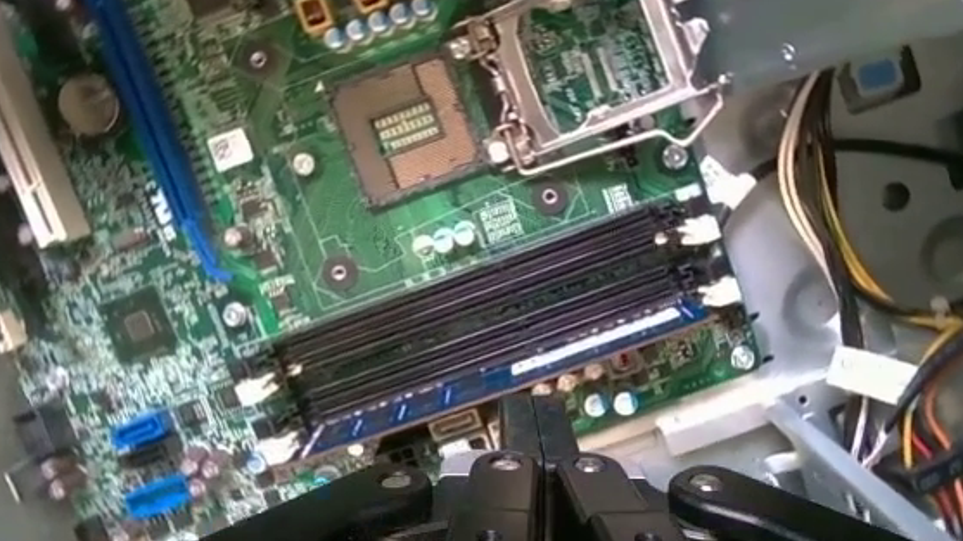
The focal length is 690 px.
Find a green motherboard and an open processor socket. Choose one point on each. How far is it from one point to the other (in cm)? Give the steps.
Green motherboard: at (275, 154), depth ≈ 22.8 cm
Open processor socket: at (400, 128), depth ≈ 22.5 cm
Difference across the image ≈ 4.3 cm
Depth difference = 22.8 - 22.5 = 0.3 cm
Total distance = √(difference across the image² + depth difference²) = √(4.3² + 0.3²) = 4.3 cm
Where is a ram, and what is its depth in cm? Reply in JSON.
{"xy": [526, 358], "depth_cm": 21.7}
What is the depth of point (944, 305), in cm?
20.9
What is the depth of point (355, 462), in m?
0.228
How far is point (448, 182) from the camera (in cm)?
22.7
